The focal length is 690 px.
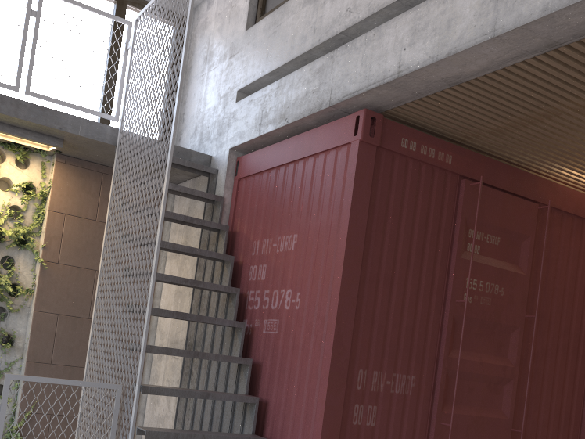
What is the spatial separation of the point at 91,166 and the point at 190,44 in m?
1.92

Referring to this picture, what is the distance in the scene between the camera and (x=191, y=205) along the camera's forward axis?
7.14 meters

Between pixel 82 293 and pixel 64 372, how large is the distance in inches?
32.0

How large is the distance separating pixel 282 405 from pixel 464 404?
148cm

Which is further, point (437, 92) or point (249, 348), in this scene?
point (249, 348)

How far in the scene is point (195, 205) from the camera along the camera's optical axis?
7.04 m

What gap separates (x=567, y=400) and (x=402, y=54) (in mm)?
3511

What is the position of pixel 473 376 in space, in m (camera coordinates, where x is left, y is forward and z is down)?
(-1.46, 5.47, 1.26)

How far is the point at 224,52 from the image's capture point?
23.6 ft

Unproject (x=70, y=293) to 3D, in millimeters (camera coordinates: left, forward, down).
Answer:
(2235, 6799, 737)

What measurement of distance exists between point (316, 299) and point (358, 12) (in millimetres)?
2075

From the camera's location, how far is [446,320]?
536cm

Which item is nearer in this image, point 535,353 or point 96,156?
point 535,353

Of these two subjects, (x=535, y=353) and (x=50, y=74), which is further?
(x=50, y=74)

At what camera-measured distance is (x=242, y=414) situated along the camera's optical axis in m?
5.36

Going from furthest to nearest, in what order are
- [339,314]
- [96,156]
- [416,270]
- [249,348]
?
[96,156]
[249,348]
[416,270]
[339,314]

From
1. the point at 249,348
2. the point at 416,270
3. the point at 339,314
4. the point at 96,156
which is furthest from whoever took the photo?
the point at 96,156

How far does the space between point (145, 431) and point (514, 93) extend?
3316 millimetres

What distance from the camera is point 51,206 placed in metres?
6.81

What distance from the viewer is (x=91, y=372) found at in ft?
18.8

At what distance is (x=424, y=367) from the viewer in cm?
524

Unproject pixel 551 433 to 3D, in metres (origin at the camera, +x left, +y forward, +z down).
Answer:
(-2.31, 5.98, 1.89)

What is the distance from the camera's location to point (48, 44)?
7.21m
